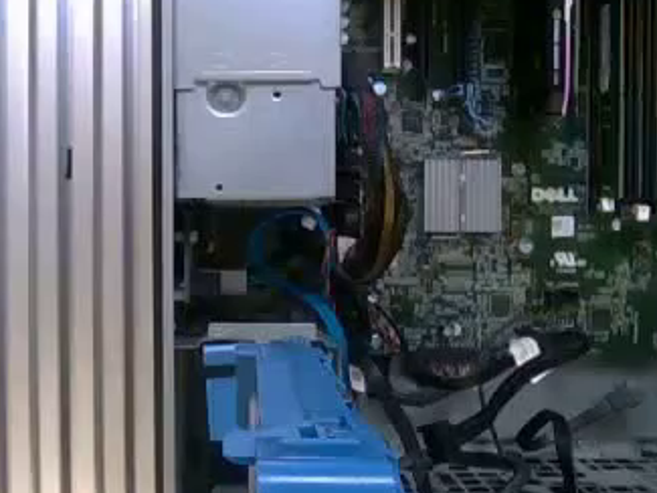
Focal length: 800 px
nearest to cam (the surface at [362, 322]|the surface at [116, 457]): the surface at [362, 322]
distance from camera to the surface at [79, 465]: 474 mm
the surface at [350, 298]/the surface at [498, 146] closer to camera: the surface at [350, 298]
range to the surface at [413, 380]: 471 mm
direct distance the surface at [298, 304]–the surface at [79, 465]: 197 mm
